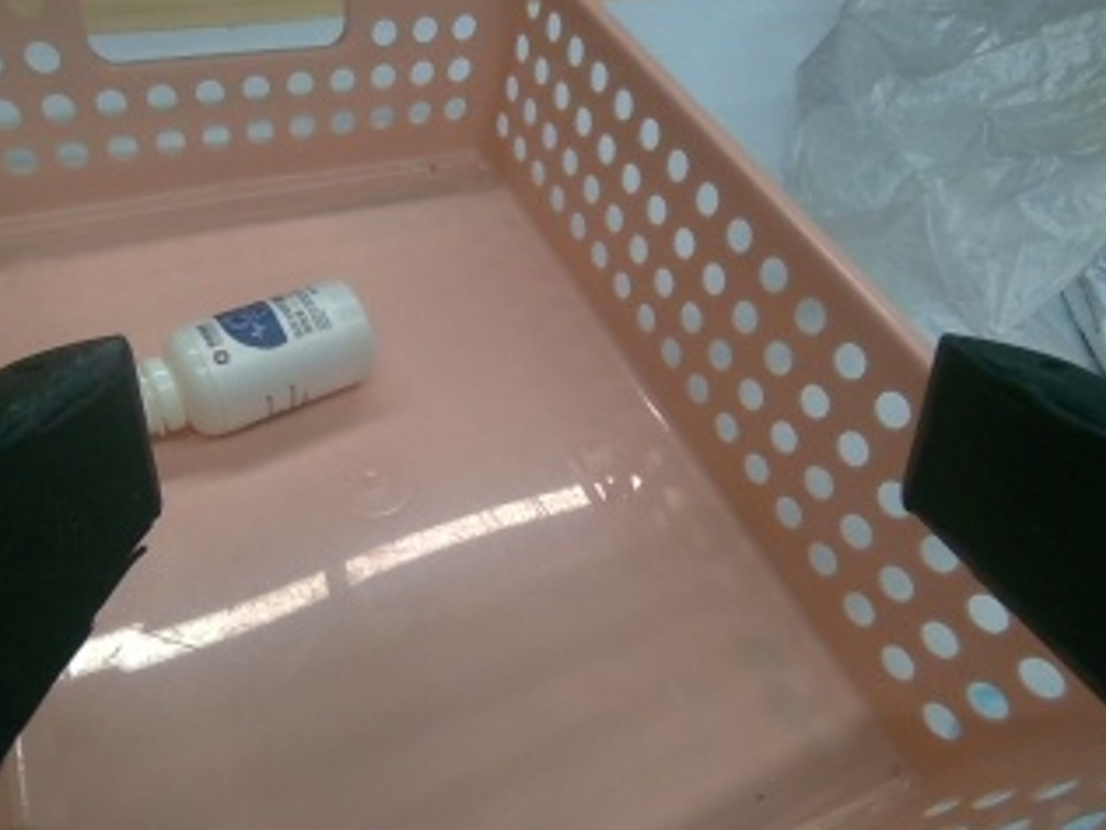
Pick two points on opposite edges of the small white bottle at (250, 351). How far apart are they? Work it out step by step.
Physical span ≈ 2.9 cm
Edge pixels: (237, 310), (271, 413)
Span in pixels = sqrt((271 - 237)^2 + (413 - 310)^2) = 108 px
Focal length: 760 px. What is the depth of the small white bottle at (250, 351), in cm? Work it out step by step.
Depth = focal length * physical span / span in pixels = 760 * 2.9 / 108 = 20.4 cm
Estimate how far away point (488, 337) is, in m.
0.25
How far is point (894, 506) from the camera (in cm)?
17.7
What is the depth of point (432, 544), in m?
0.21
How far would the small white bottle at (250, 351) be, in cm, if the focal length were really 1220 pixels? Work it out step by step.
Depth = focal length * physical span / span in pixels = 1220 * 2.9 / 108 = 32.8 cm
